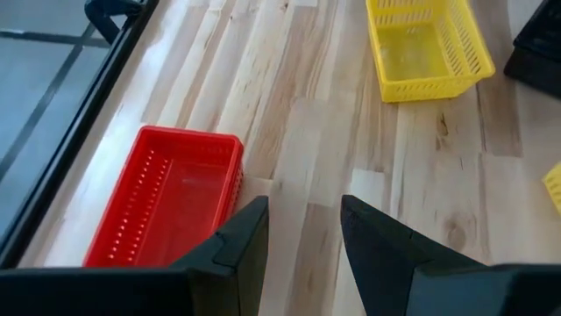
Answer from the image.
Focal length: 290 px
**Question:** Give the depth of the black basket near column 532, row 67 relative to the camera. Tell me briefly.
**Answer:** Looks like 32.0cm.

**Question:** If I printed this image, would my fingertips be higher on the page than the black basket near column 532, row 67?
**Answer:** No.

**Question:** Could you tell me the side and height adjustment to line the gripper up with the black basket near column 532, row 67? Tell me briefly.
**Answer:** Move 27.4cm right and 4.6cm up.

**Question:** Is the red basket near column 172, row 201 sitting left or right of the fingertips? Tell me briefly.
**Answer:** Should be left.

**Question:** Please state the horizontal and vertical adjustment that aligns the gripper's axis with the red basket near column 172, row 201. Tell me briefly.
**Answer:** Shift 13.8cm left and 10.1cm down.

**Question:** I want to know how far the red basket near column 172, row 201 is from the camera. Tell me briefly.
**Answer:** It's roughly 32.7cm from the lens.

